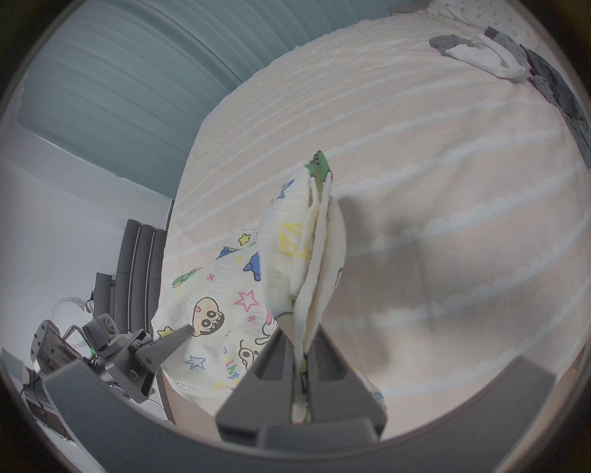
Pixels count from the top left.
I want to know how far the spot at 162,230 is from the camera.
Roughly 157.4 cm
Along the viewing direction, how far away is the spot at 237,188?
Roughly 32.6 cm
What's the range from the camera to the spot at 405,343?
Roughly 11.7 cm
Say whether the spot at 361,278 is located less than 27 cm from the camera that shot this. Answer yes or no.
Yes
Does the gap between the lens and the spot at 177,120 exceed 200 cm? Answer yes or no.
No
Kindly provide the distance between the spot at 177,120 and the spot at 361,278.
Roughly 174.1 cm
